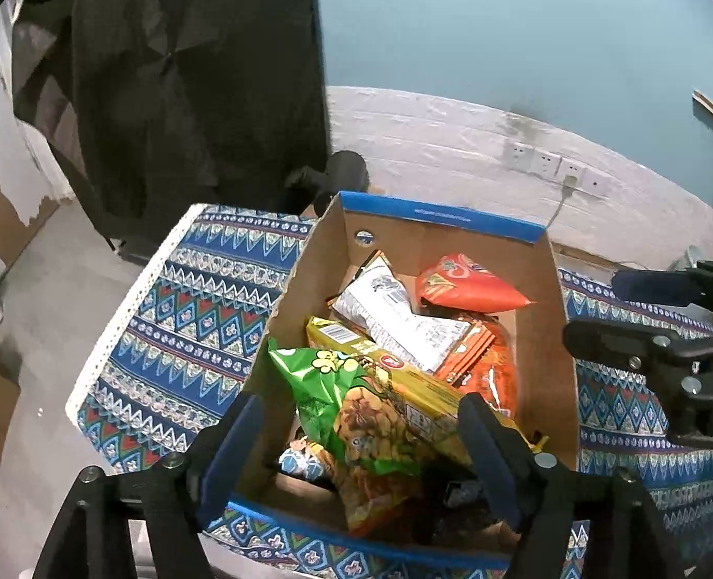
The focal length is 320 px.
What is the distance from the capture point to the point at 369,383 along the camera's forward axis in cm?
20.0

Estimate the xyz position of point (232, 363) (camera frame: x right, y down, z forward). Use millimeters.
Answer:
(-143, 84, 339)

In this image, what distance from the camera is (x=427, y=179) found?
2.997ft

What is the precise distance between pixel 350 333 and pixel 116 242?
111.4 cm

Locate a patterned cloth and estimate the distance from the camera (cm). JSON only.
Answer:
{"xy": [194, 319], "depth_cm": 37.1}

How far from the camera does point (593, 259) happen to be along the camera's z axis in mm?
877

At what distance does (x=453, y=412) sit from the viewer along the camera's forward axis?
0.175 m

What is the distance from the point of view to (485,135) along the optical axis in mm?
740

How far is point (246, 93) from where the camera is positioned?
1.587 feet

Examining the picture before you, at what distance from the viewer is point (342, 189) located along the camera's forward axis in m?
0.796

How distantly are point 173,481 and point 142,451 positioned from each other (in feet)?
0.960

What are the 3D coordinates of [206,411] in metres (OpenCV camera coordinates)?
(-0.163, 0.130, 0.299)

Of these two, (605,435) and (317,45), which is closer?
(605,435)

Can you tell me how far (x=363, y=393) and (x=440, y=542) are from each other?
0.453 ft

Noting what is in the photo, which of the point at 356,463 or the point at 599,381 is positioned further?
the point at 599,381

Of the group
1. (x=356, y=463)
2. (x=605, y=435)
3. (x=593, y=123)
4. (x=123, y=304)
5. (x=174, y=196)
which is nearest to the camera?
(x=356, y=463)

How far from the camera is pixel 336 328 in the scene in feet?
0.901

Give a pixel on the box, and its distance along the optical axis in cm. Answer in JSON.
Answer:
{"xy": [433, 216], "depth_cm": 31.7}

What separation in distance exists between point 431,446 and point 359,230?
9.95 inches
